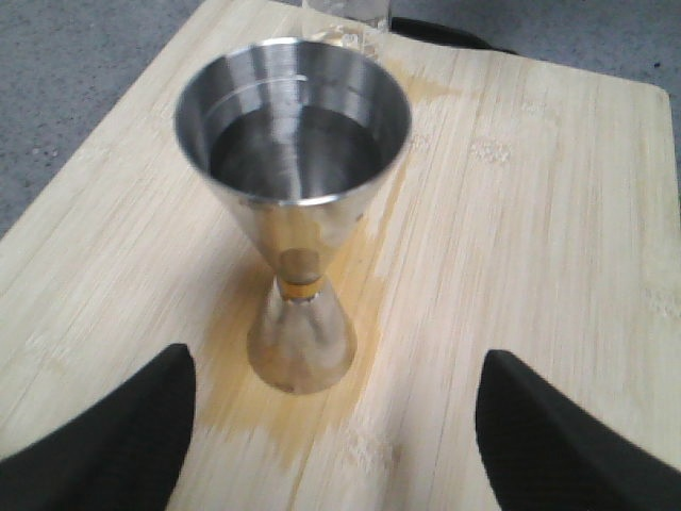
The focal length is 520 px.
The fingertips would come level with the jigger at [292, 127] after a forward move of 24 mm.
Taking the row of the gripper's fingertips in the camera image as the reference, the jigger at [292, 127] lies above it.
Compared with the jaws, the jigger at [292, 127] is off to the left.
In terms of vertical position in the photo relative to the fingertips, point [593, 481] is further down.
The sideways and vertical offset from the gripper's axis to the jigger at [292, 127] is 11 mm left and 53 mm up.
